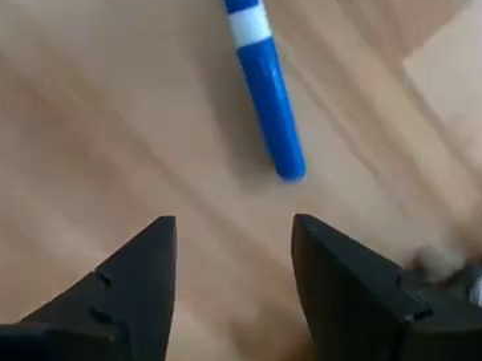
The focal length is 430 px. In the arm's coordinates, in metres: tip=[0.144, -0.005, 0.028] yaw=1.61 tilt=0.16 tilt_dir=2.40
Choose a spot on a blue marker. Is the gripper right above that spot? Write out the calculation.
Blue marker: pixel (247, 13)
Going straight down, the gripper lands at: (210, 176)
Gap right in the picture: about 0.009 m
Gap up in the picture: about 0.055 m
Picture right, in the arm's axes = (cos(yaw), sin(yaw)) = (cos(1.61), sin(1.61)) = (-0.039, 0.999)
Picture up, in the arm's axes = (-sin(yaw), cos(yaw)) = (-0.999, -0.039)
Move = gap right * picture right + gap up * picture up = 0.009 * (-0.039, 0.999) + 0.055 * (-0.999, -0.039) = (-0.055, 0.007) m
New position = tip + move = (0.144, -0.005) + (-0.055, 0.007) = (0.089, 0.002) m
Distance to move = sqrt((-0.055)^2 + 0.007^2) = 0.055 m
Lined up (within 0.02 m)? 0.055 >= 0.02, so no
